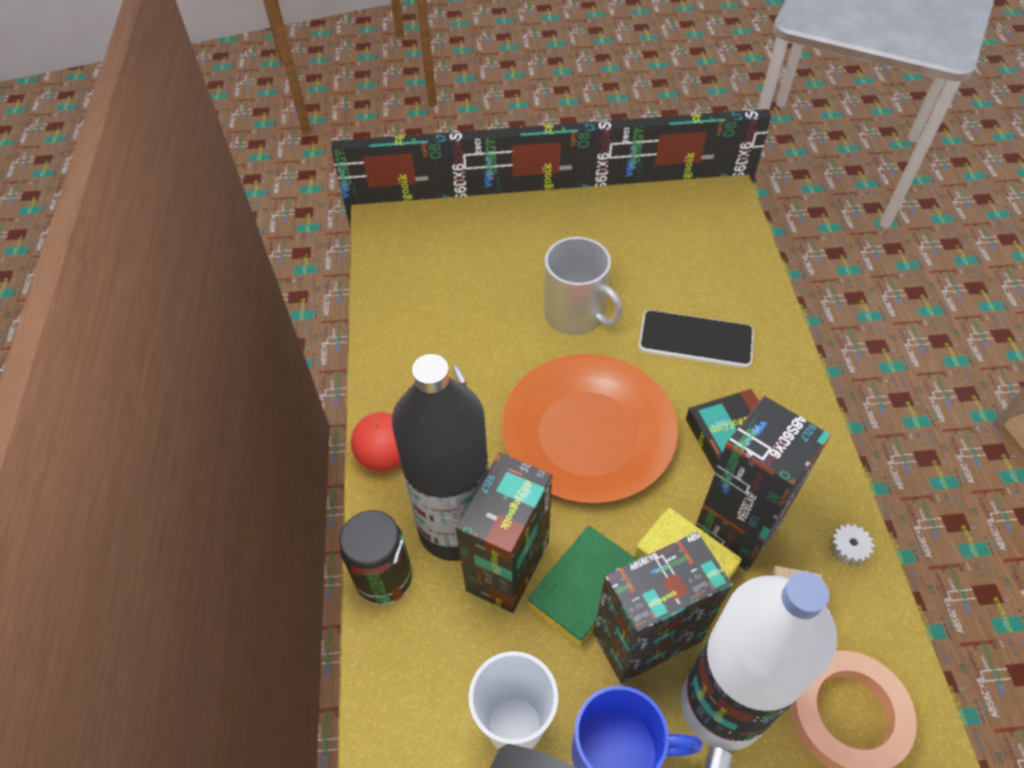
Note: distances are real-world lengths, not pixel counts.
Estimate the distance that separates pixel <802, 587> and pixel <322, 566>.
Approximately 118.5 cm
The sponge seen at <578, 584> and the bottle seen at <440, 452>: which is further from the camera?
The sponge
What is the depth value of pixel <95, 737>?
Approximately 66.4 cm
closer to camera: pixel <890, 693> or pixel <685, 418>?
Pixel <890, 693>
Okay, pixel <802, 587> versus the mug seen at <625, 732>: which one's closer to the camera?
Pixel <802, 587>
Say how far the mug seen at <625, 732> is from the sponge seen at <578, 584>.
Approximately 15.5 cm
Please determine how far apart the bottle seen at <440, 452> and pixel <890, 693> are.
Approximately 51.5 cm
